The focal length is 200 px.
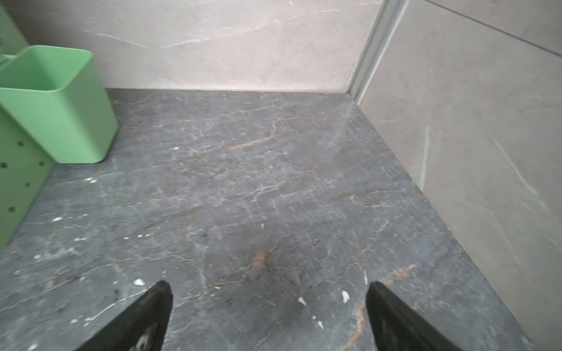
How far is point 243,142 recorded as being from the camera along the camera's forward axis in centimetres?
33.1

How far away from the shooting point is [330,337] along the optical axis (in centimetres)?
19.2

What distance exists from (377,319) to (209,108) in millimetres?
375

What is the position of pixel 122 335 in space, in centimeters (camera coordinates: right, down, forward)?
(-4.9, 4.6, 6.0)

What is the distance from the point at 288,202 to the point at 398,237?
15.2cm

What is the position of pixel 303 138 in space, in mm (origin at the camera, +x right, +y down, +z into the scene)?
(39, -62, 363)

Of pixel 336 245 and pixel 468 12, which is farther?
pixel 468 12

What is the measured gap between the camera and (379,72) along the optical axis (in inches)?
18.23

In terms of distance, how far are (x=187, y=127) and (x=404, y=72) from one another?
0.42 m

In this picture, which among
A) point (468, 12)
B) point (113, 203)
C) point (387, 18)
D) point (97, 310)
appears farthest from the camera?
point (387, 18)

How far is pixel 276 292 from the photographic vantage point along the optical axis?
0.21 m

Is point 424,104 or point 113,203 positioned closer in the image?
point 113,203

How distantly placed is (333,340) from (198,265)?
148 mm

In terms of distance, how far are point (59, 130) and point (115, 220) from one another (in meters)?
0.11

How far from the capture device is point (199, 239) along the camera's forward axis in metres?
0.22

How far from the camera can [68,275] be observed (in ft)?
0.60

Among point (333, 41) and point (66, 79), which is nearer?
point (66, 79)

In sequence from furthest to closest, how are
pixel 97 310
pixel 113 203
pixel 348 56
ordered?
pixel 348 56 → pixel 113 203 → pixel 97 310

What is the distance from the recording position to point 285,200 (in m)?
0.28

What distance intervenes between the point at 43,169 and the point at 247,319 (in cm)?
29.1

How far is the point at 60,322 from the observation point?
0.531 ft

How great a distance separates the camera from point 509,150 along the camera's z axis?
0.28m

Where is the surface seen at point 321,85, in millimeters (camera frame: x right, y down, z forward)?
(100, -208, 505)
